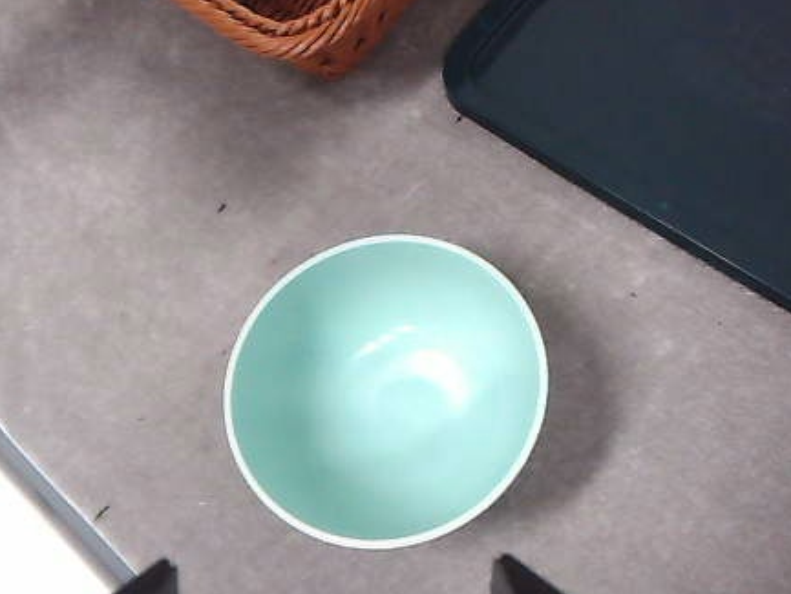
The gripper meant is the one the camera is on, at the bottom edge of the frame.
Straight-line range from the fingertips to the basket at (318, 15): 29.4 cm.
The left/right gap between the gripper fingers and the teal ceramic bowl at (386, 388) measures 2.4 cm to the right.
Along the tool axis, the teal ceramic bowl sits beyond the tool tip by 23.0 cm.
